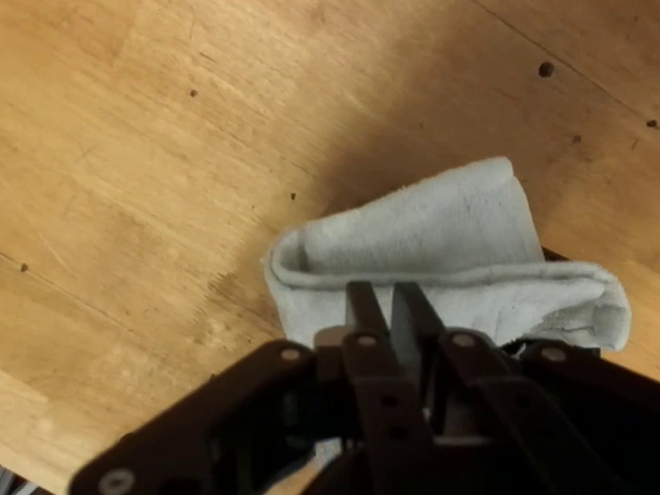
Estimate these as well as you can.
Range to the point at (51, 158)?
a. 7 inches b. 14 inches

b. 14 inches

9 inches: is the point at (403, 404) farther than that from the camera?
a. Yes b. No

b. No

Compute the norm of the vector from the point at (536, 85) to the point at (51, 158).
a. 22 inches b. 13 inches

b. 13 inches

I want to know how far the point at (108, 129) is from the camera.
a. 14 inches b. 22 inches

a. 14 inches

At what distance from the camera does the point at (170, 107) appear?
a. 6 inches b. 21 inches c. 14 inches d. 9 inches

c. 14 inches

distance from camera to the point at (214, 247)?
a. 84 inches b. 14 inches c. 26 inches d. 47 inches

b. 14 inches

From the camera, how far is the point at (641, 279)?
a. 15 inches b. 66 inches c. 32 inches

a. 15 inches

